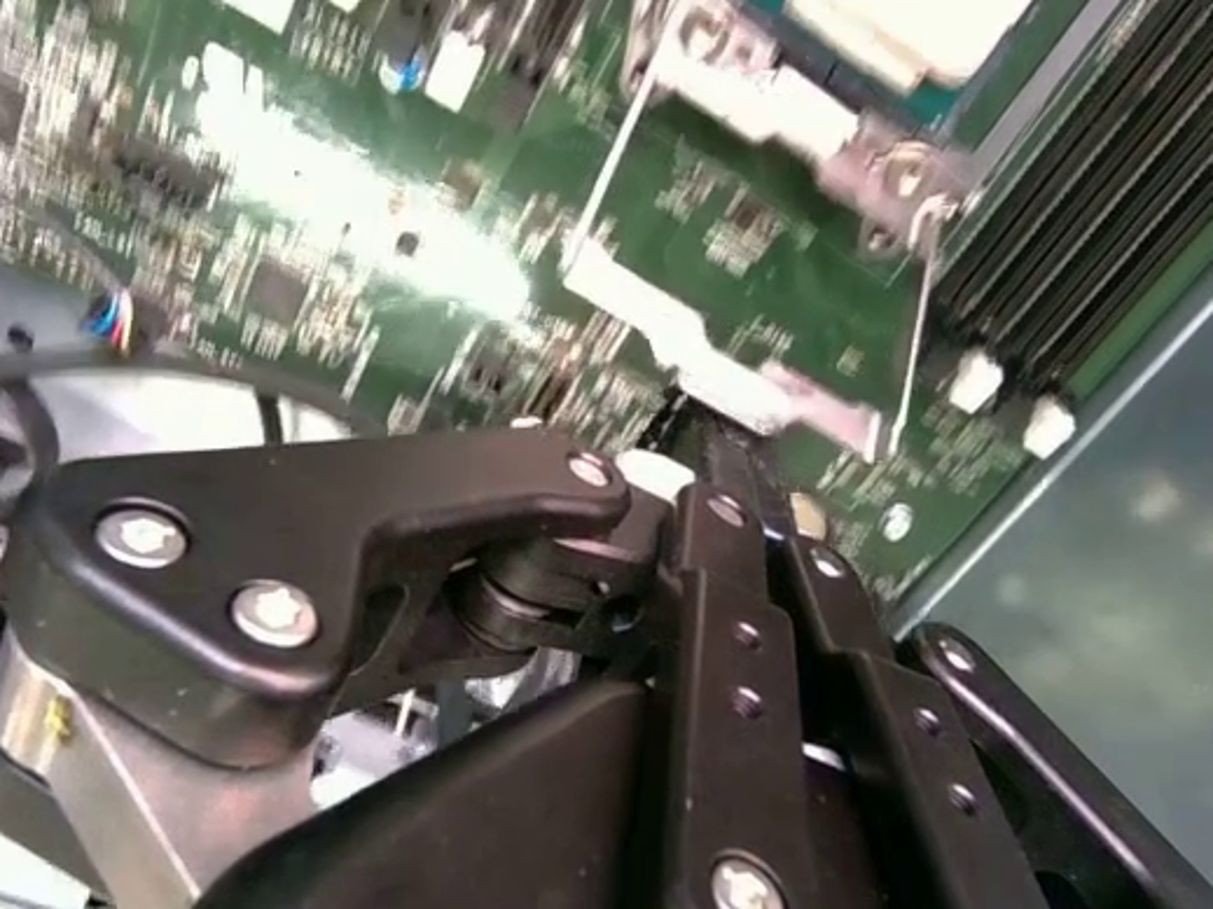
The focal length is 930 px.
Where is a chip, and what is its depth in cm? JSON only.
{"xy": [279, 290], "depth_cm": 19.1}
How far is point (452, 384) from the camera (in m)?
0.203
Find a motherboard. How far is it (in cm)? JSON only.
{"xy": [335, 169], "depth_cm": 17.9}
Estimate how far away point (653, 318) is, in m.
0.194
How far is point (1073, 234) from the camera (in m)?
0.185
